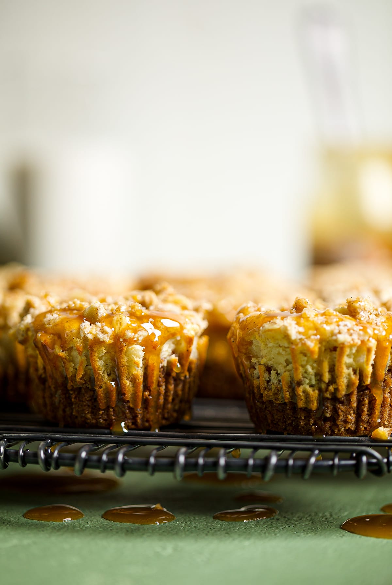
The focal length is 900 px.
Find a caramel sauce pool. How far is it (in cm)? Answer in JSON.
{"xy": [139, 515], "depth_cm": 31.9}
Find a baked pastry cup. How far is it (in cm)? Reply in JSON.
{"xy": [115, 360], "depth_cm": 34.0}
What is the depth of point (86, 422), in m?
0.347
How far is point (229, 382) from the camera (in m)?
0.432
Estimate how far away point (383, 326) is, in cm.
32.5
